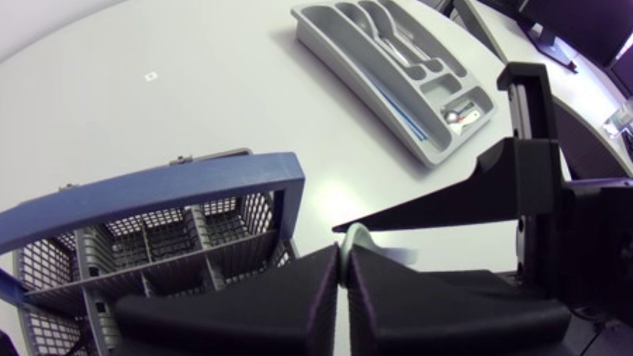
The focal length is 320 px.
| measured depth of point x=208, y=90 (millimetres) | 431 |
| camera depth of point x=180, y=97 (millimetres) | 412 |
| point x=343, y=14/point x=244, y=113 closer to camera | point x=244, y=113 |
